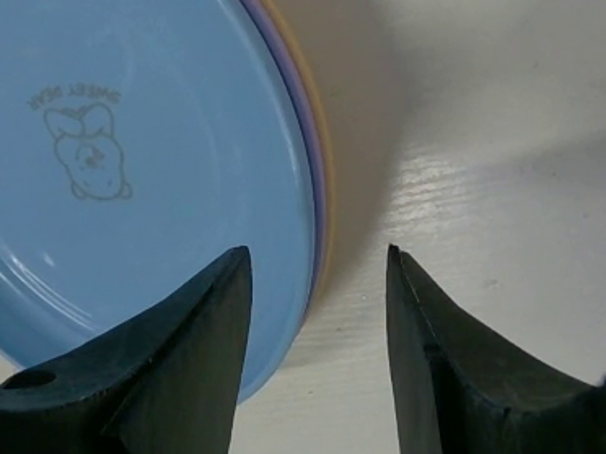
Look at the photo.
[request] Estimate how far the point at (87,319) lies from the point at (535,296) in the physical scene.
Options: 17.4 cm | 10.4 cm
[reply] 17.4 cm
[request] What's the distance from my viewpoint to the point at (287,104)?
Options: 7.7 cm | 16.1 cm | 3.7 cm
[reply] 16.1 cm
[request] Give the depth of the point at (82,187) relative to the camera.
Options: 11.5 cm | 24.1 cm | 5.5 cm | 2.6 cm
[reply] 24.1 cm
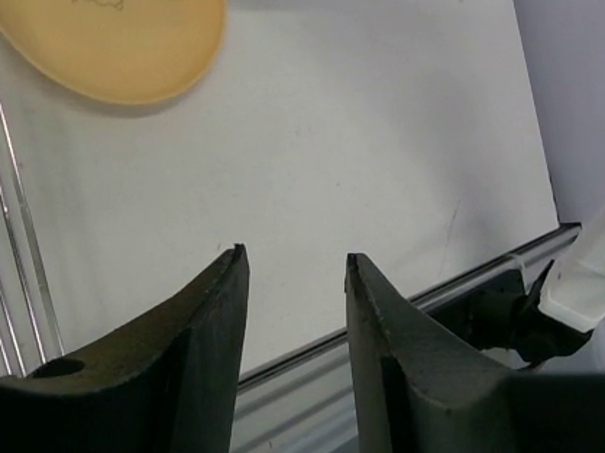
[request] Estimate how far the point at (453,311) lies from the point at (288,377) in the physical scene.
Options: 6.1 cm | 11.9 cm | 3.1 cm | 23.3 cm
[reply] 23.3 cm
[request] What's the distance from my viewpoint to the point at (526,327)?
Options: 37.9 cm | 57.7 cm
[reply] 57.7 cm
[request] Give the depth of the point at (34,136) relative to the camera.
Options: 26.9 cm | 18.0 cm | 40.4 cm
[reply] 40.4 cm
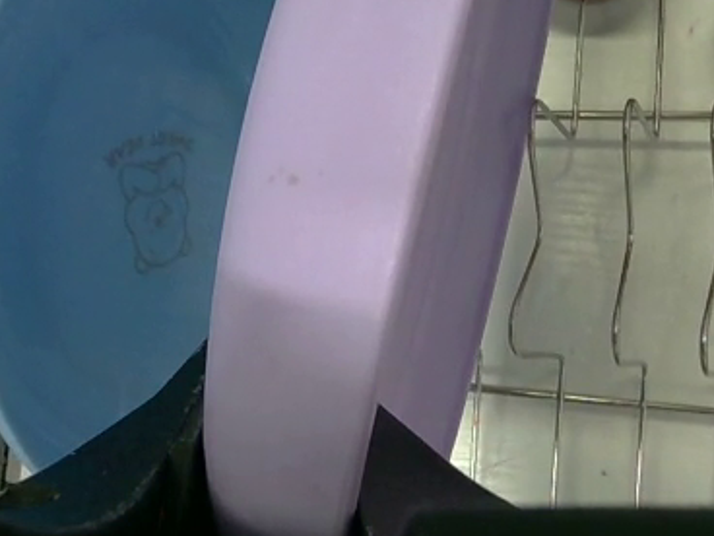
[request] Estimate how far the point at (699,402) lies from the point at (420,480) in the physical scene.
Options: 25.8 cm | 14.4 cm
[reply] 25.8 cm
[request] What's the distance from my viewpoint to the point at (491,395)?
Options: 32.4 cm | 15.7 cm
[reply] 32.4 cm
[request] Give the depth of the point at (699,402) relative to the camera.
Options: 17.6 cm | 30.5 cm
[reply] 30.5 cm
